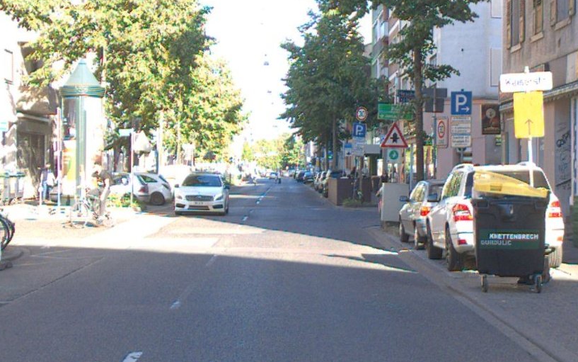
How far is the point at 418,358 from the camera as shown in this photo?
972 centimetres

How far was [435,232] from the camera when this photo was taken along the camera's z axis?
21.1m

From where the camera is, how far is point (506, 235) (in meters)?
15.3

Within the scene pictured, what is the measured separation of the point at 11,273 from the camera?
18443 millimetres

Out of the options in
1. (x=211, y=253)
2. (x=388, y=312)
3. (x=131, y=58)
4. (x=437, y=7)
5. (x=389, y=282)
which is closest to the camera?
(x=388, y=312)

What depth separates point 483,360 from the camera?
982 cm

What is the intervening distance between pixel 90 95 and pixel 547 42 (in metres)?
18.4

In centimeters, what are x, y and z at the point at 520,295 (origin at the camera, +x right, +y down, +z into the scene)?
(299, 141, 1469)

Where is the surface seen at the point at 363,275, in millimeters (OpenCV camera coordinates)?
(1191, 1418, 18064)

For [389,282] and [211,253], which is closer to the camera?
[389,282]

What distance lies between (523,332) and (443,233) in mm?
8334

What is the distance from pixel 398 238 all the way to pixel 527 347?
1674cm

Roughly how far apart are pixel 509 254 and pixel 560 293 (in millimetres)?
868

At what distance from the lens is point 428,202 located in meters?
23.6

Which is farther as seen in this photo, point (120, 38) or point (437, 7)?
point (120, 38)

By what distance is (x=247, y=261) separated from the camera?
20.4 metres

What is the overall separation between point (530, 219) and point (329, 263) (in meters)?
5.93

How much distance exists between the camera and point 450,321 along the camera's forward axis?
12.3m

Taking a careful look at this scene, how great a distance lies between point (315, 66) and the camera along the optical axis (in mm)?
79625

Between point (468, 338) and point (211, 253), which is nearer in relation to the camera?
point (468, 338)

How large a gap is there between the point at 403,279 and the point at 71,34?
31.0 m

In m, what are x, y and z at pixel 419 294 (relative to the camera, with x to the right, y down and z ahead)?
(1.76, 1.46, 15.45)

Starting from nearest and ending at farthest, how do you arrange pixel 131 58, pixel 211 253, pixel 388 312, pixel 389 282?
pixel 388 312, pixel 389 282, pixel 211 253, pixel 131 58
